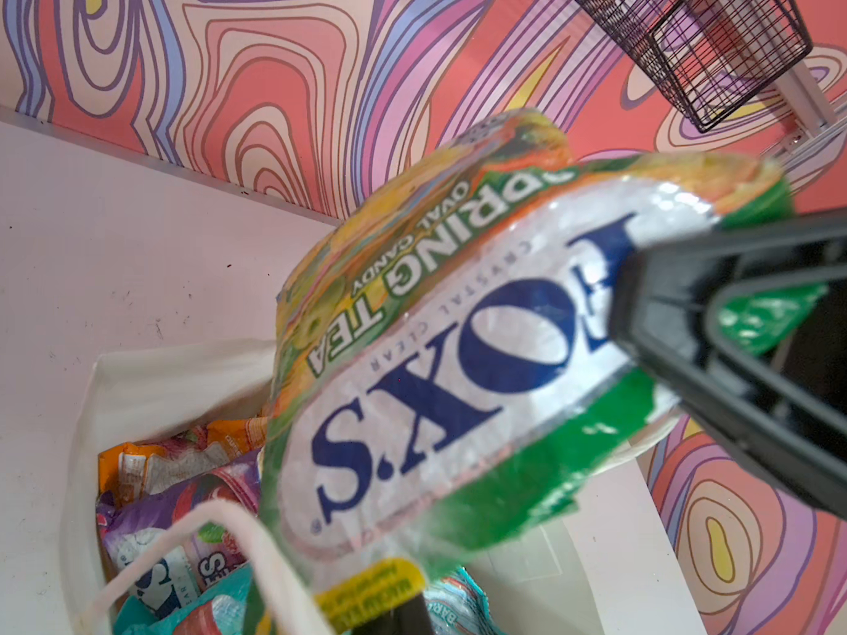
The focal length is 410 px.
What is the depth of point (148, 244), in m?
0.449
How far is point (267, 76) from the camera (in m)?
0.476
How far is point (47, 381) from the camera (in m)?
0.346
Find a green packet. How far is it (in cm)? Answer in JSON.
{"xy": [456, 396], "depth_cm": 7.2}
